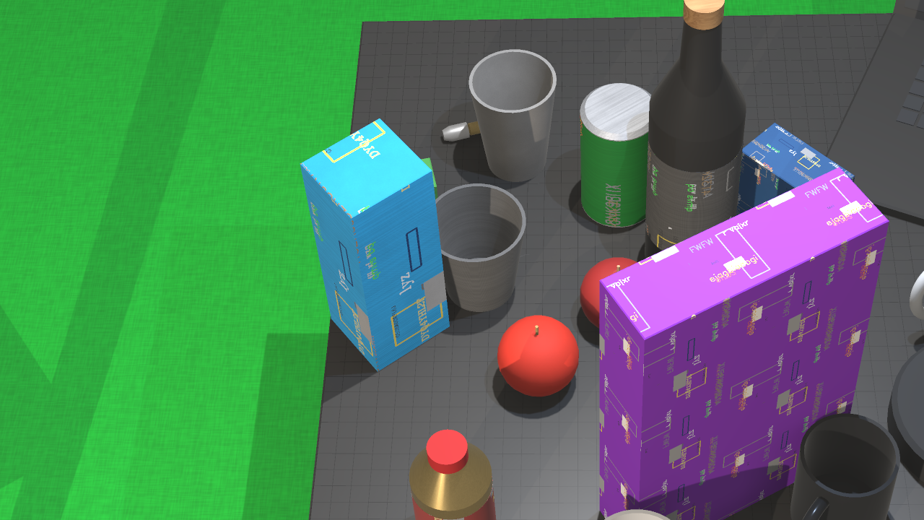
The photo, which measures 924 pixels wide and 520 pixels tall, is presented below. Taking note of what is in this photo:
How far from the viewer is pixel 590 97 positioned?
58.73 inches

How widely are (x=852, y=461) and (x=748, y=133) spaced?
37.1cm

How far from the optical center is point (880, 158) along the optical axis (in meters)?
1.57

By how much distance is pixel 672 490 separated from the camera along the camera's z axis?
1.29m

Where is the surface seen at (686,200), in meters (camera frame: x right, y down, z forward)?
(0.181, -0.048, 1.425)

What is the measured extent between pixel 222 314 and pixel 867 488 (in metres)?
1.31

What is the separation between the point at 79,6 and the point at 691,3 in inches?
71.80

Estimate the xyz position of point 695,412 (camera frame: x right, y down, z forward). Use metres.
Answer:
(0.162, 0.106, 1.224)

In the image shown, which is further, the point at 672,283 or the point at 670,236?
the point at 670,236

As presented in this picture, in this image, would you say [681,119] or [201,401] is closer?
[681,119]

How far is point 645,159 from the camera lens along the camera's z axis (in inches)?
58.84

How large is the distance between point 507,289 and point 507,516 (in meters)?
0.21

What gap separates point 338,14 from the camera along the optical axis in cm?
287.3

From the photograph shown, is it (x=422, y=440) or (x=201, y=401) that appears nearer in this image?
(x=422, y=440)

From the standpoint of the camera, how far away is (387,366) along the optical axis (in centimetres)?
148.2

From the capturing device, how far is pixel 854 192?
1.18 meters

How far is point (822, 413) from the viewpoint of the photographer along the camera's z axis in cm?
132.5
